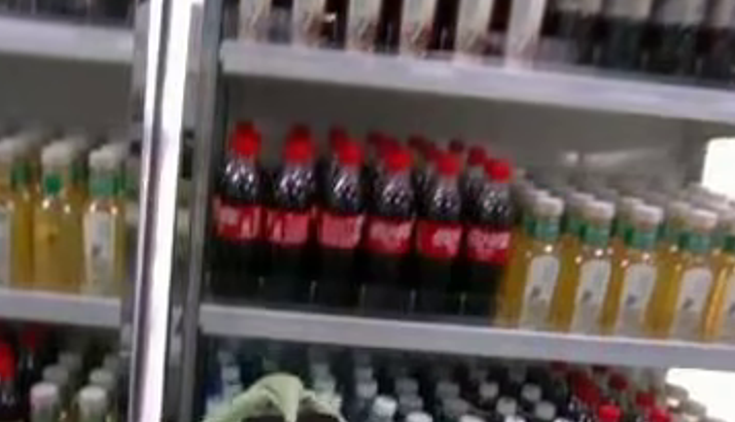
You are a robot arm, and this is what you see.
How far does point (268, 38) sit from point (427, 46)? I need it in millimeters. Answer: 222mm
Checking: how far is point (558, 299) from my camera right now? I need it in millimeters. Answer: 1040mm
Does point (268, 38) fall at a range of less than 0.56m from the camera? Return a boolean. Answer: false
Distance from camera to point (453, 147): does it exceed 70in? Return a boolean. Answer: false
